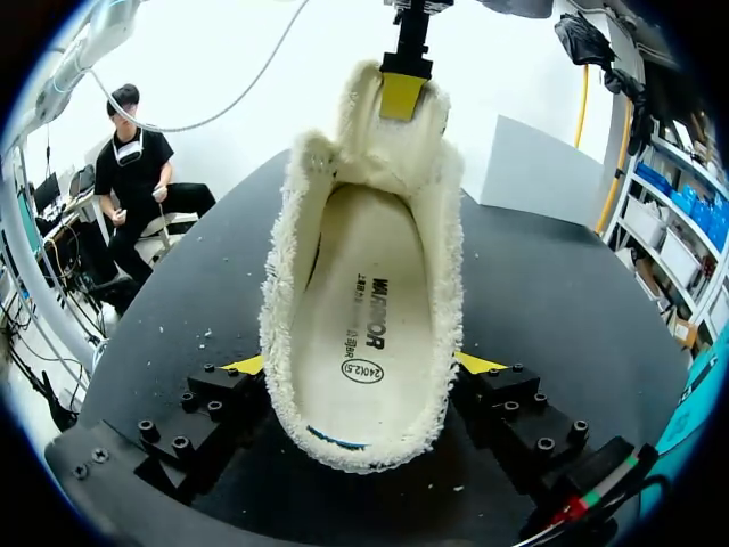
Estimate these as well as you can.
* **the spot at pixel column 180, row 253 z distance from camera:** 19 centimetres
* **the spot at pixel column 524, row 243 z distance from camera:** 24 centimetres
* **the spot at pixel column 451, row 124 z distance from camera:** 39 centimetres
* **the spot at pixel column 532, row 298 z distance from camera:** 17 centimetres
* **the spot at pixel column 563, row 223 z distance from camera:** 32 centimetres
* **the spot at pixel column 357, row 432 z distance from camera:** 7 centimetres
